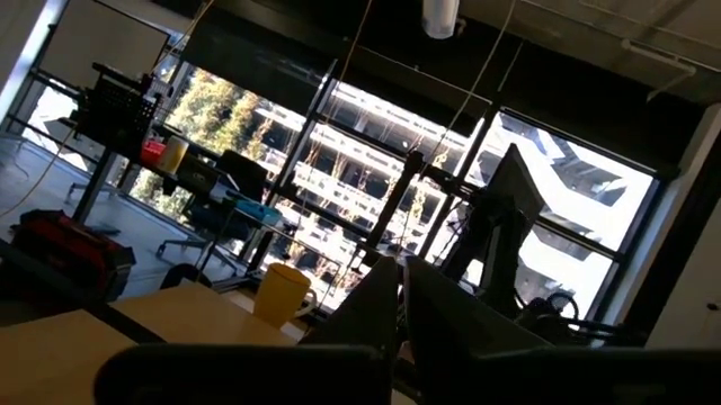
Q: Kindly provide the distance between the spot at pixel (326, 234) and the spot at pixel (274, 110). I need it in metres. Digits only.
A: 1.29
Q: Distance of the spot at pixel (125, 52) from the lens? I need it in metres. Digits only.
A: 3.12
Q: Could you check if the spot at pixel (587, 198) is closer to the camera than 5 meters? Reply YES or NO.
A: YES
